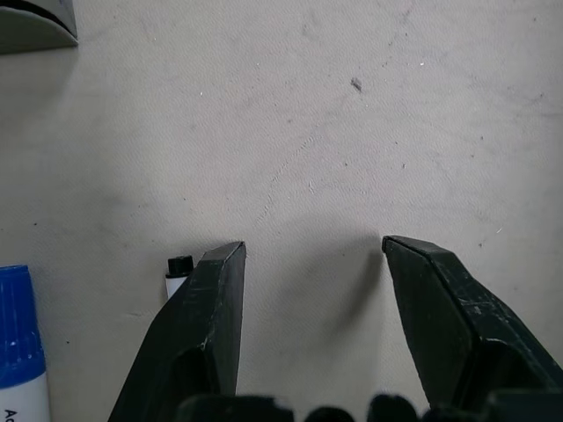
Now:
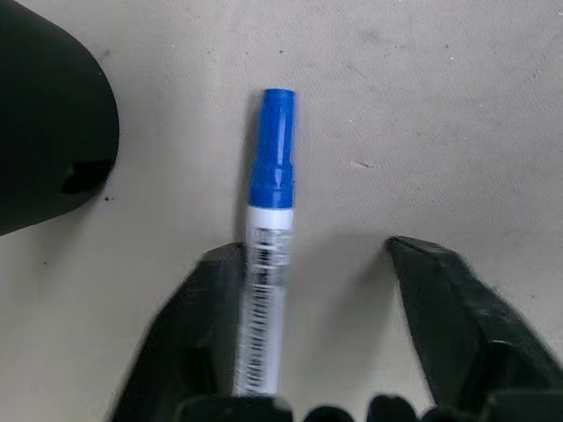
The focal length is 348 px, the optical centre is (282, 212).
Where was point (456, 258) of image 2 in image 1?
on the gripper
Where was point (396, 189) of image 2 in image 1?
hidden
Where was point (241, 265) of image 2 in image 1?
on the gripper
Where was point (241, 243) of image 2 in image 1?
on the gripper
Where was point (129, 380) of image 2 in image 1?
on the gripper
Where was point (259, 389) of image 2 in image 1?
out of view
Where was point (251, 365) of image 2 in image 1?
out of view
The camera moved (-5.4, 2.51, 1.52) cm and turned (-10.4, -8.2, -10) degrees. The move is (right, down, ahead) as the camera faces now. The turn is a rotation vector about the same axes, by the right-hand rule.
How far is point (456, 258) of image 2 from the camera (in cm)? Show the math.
In image 1: it moves with the camera, so can't triangulate
Depth: about 8.1 cm
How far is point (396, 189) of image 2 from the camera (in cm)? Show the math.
In image 1: hidden, so can't triangulate
Depth: about 10.5 cm
